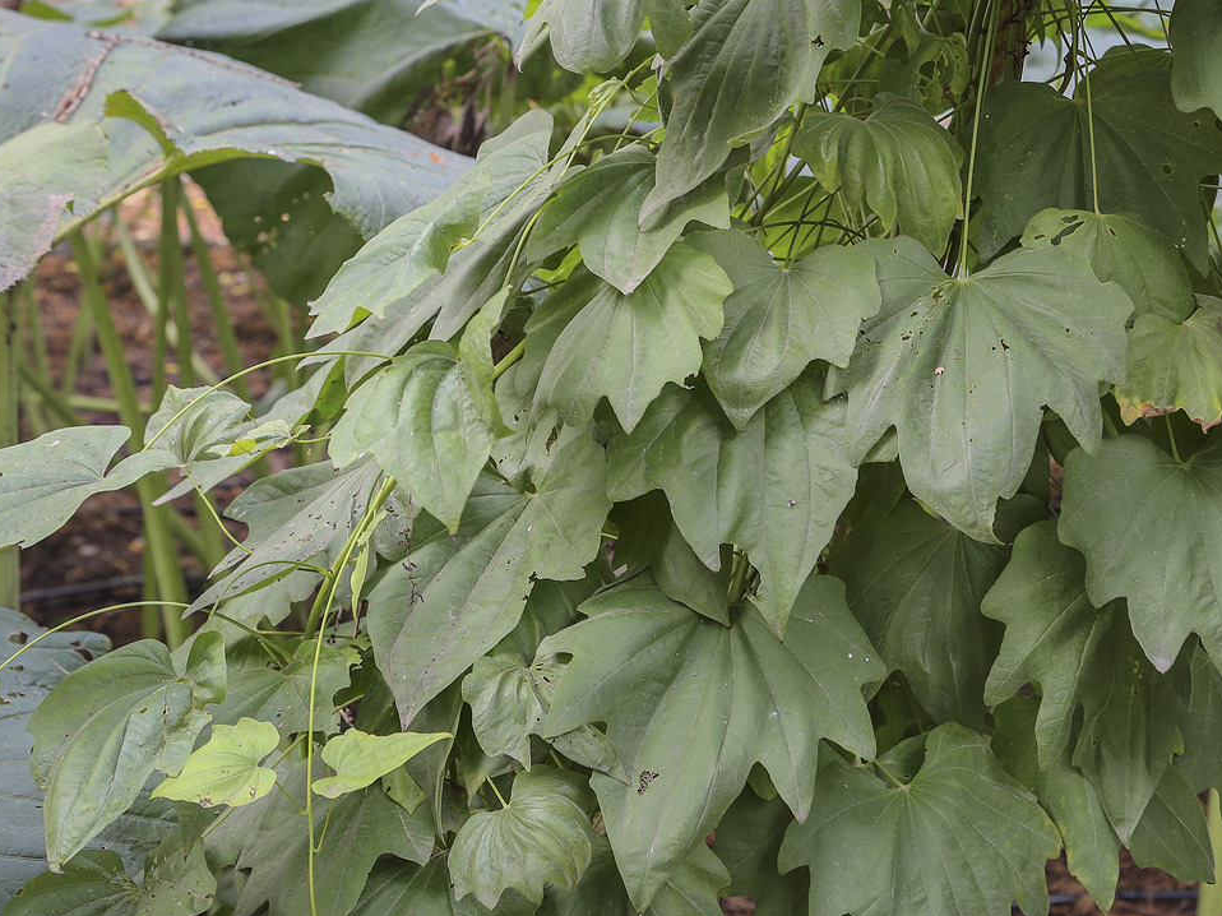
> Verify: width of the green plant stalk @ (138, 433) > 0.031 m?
No
